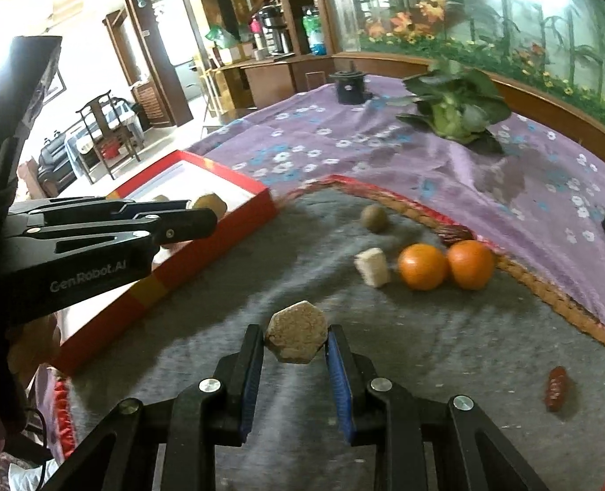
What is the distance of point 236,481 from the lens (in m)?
0.11

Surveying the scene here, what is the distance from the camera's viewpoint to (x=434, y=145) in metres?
0.32

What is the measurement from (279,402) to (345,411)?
0.282ft

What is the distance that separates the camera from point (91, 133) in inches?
85.17

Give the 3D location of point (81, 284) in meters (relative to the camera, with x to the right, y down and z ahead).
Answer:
(-0.078, 0.012, 0.072)

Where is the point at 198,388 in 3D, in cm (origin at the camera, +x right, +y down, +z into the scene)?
(-3.1, 4.3, 7.0)

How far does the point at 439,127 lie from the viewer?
0.32 m

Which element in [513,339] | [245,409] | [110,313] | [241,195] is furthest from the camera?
[241,195]

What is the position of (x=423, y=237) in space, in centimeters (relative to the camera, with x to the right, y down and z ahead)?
(9.6, -0.7, 20.3)

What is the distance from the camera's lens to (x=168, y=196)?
1.075 feet

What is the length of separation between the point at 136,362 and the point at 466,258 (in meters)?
0.24

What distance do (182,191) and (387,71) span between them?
1.22 m

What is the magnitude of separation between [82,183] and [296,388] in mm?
4060

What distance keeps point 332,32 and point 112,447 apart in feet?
5.36

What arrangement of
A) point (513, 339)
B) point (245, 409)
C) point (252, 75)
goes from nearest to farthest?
point (245, 409)
point (513, 339)
point (252, 75)

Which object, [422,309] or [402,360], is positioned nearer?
[402,360]

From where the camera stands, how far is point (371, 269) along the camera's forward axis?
17.2cm

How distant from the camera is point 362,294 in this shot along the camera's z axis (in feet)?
0.60

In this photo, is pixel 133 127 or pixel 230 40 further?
pixel 133 127

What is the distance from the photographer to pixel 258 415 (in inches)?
5.29

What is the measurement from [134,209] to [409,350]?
7.31 inches

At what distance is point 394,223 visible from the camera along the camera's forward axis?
0.710 ft

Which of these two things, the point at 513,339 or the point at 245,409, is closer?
the point at 245,409
